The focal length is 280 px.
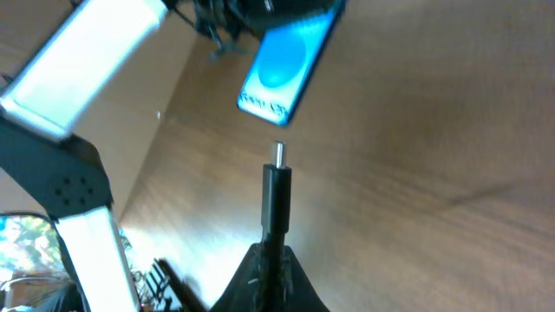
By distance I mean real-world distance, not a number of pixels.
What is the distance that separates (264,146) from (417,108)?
274 mm

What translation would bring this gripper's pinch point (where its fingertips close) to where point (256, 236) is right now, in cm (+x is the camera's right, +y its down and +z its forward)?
(-3.2, 10.5, 39.0)

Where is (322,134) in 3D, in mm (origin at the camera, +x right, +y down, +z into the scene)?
(76, -33, 454)

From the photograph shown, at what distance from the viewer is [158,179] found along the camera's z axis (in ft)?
2.712

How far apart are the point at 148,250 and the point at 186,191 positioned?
0.658 ft

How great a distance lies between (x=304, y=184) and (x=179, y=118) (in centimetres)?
54.8

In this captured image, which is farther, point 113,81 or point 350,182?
point 113,81

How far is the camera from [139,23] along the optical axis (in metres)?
0.283

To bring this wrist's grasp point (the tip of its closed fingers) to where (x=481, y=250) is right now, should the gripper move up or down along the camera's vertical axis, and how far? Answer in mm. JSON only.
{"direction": "down", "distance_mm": 59}

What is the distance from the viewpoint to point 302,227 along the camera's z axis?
1.391ft

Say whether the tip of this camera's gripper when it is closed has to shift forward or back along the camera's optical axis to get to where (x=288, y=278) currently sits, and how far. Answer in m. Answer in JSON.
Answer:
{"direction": "back", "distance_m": 0.027}

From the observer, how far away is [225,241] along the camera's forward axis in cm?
53.5

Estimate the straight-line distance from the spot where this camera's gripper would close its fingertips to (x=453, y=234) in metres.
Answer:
0.275

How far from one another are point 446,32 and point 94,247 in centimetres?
50.1

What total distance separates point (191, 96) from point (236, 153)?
13.62 inches

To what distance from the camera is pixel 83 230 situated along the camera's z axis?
11.74 inches

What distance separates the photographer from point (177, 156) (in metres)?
0.782

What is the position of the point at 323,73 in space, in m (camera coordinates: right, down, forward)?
(0.086, -0.144, 0.494)

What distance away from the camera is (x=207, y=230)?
58.5 cm

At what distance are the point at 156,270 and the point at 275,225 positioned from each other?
691 mm

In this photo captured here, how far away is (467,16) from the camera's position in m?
0.351

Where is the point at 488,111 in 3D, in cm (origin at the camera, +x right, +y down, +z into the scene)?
(23.2, -4.7, 30.3)

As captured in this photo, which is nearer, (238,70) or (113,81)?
(238,70)

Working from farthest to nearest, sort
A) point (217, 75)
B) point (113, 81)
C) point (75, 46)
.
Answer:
1. point (113, 81)
2. point (217, 75)
3. point (75, 46)

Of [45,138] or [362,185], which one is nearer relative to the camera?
[45,138]

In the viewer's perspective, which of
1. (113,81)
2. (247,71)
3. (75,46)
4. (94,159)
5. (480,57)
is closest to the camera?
(75,46)

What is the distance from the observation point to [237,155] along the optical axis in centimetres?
59.4
